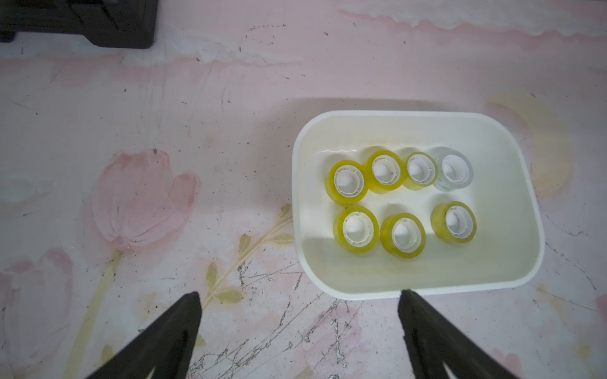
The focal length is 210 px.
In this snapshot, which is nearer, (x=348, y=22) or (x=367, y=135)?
(x=367, y=135)

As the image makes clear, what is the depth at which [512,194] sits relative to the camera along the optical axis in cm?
24.3

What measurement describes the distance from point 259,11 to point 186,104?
169 millimetres

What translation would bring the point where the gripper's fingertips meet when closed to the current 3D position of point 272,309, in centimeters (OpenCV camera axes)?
(-2.9, 7.5, 13.3)

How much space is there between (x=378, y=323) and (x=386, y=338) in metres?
0.016

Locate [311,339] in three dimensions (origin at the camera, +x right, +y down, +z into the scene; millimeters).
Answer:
(13, 155, 226)

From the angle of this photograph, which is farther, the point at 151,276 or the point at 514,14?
the point at 514,14

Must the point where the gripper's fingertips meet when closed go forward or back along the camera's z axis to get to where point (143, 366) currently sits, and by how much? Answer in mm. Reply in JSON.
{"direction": "back", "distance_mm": 31}

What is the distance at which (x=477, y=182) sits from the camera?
27.8cm

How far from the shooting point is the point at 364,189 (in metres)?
0.249

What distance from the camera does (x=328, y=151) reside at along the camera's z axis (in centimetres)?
27.5

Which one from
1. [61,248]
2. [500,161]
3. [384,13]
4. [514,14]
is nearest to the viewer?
[61,248]

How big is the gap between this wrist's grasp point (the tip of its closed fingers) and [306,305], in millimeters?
156

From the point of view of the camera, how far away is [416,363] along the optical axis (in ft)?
0.286

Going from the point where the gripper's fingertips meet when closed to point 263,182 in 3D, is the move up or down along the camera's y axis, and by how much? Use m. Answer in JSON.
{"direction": "up", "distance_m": 0.053}

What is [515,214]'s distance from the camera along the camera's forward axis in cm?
23.9

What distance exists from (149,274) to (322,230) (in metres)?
0.192

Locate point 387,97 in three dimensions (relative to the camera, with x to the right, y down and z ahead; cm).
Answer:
(12.3, -11.5, 30.1)

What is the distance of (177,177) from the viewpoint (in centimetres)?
24.8

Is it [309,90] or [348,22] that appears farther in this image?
[348,22]

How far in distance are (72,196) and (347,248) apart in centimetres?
30.5

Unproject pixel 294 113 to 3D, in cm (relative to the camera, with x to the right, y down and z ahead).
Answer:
(-0.7, -8.8, 28.2)

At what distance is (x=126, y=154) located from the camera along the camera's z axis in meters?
0.248

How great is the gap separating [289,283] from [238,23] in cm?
33.2

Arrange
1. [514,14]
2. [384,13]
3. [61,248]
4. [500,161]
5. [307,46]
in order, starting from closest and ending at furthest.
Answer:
[61,248] → [500,161] → [307,46] → [384,13] → [514,14]

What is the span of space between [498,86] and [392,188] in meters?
0.252

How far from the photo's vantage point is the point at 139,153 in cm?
25.0
